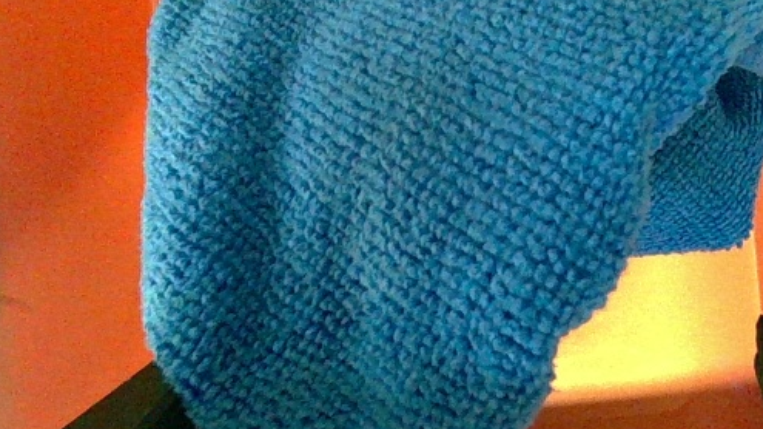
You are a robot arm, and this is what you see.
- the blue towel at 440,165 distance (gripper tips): 4.0 centimeters.
